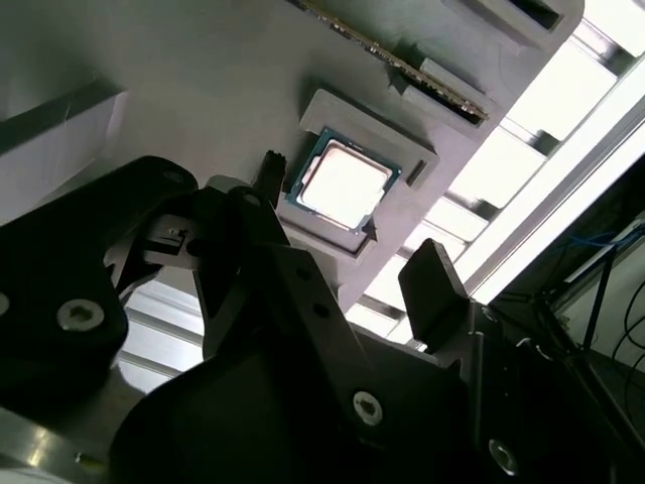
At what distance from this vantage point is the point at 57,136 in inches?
5.09

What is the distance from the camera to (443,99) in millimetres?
143

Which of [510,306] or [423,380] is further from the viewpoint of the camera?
[510,306]

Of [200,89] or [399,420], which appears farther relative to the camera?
[200,89]

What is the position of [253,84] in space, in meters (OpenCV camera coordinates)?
(-0.027, -0.062, 0.161)

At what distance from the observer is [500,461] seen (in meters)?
0.068

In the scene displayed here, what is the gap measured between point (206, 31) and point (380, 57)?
6.7 cm

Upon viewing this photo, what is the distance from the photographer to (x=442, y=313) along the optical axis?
129mm

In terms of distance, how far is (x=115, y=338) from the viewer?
0.205ft

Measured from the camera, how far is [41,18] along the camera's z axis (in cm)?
14.9

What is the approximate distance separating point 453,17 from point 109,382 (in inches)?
6.22

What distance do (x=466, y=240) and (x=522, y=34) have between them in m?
0.106

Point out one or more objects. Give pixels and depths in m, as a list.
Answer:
- cpu [343,186]: 0.170 m

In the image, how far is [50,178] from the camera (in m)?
0.138

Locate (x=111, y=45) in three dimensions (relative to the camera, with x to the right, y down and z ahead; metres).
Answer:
(-0.082, -0.075, 0.154)

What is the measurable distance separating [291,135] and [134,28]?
0.235 ft

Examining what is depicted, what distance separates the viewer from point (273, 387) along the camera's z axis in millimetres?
70

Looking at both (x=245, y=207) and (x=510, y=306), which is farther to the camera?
(x=510, y=306)
